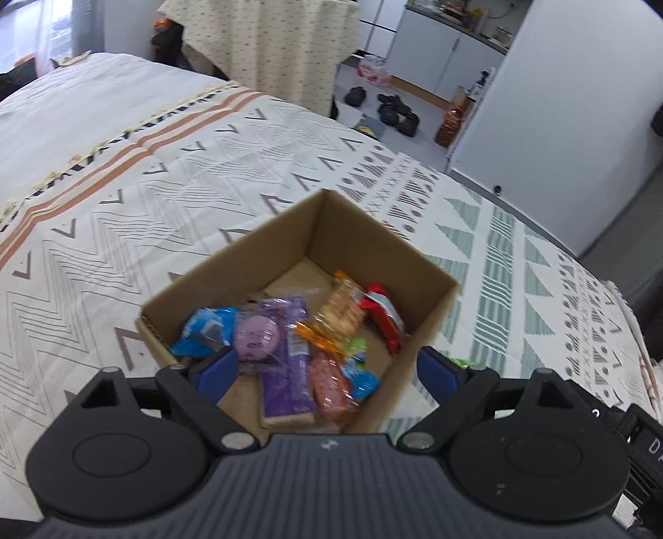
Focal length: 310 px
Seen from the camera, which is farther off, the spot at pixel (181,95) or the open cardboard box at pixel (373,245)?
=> That's the spot at pixel (181,95).
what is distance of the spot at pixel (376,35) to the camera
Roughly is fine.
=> 233 cm, roughly.
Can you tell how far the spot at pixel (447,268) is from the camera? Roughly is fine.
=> 40 cm or so.
